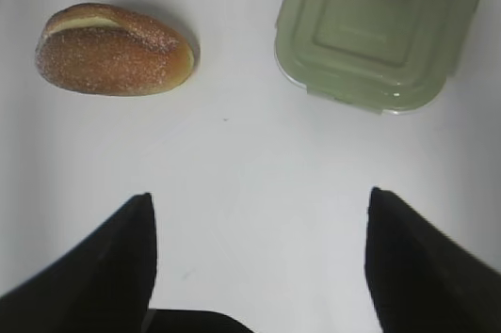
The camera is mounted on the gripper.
closer one? the oval golden-brown bread / the sage-green lidded lunch box
Answer in a sentence.
It looks like the sage-green lidded lunch box is nearer.

Let me know the length of the oval golden-brown bread. I need it in mm. Tell me briefly.
107 mm or so.

In the real world, how wide is the oval golden-brown bread (mm)? Tell me briefly.
59 mm, roughly.

